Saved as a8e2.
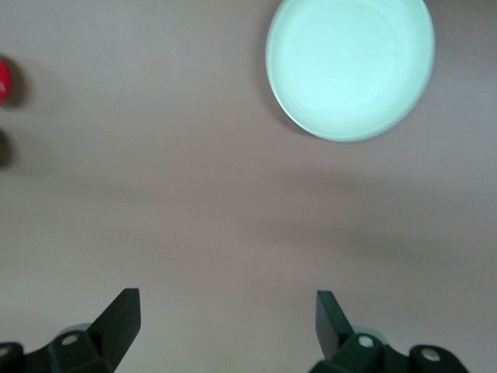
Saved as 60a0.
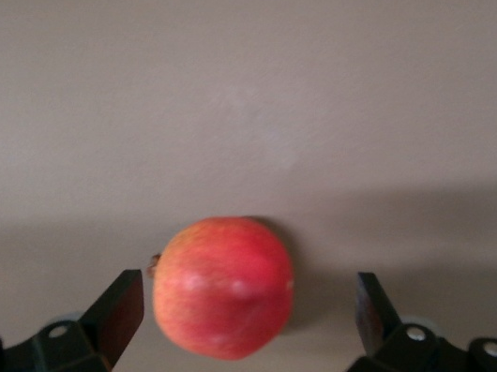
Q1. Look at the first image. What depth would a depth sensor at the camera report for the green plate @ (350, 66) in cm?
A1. 43.3 centimeters

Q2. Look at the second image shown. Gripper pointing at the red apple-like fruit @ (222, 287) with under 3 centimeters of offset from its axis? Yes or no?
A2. yes

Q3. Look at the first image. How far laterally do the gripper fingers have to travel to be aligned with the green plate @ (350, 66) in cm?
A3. right 15.8 centimeters

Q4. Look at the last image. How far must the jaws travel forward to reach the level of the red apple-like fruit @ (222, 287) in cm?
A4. 1.3 centimeters

